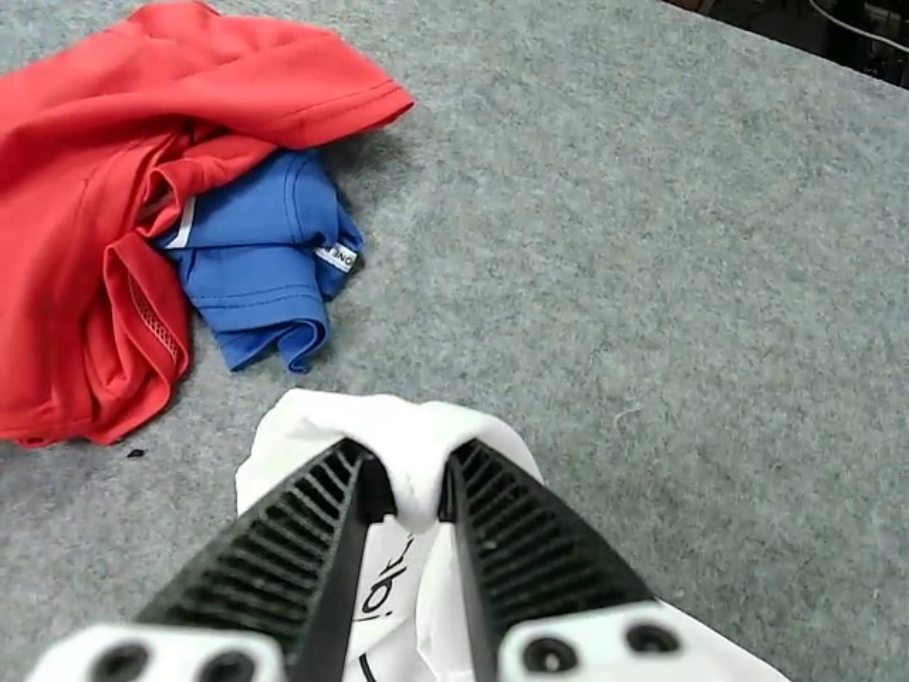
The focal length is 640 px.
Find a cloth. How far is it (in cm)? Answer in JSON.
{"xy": [245, 245], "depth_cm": 31.8}
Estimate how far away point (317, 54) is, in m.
0.34
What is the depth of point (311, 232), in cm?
32.5
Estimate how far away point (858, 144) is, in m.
0.37
